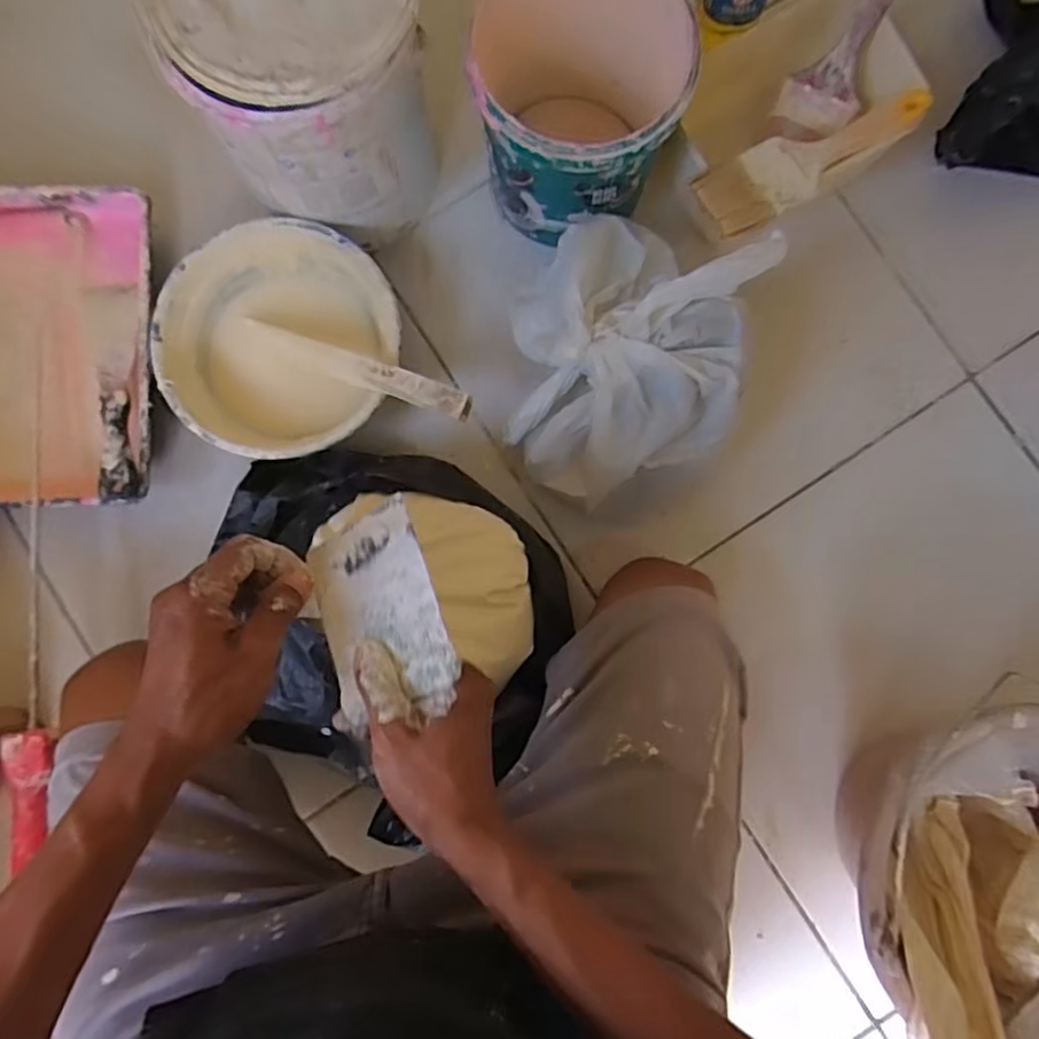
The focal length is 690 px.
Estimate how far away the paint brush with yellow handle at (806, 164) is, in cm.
55.3
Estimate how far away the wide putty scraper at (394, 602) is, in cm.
37.8
